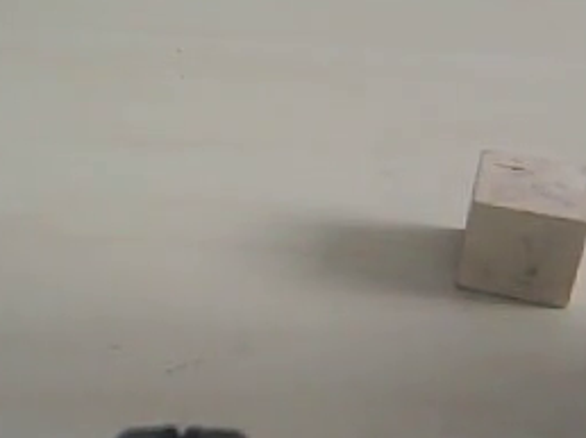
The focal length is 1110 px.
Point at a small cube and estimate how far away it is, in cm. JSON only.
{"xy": [530, 214], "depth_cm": 39.2}
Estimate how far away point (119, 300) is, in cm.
40.8
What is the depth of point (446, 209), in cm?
46.0
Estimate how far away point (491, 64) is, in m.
0.563
